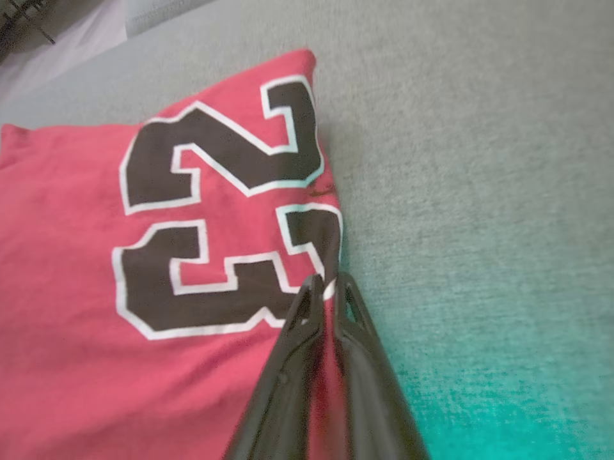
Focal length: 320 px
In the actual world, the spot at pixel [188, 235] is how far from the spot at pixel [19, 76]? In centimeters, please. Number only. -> 224.0
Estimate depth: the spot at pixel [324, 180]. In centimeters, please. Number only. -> 11.4
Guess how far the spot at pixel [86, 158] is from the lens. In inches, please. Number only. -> 5.7
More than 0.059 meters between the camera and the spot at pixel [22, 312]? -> yes
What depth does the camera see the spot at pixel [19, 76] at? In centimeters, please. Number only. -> 163.0
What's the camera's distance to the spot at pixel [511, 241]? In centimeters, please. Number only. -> 10.1
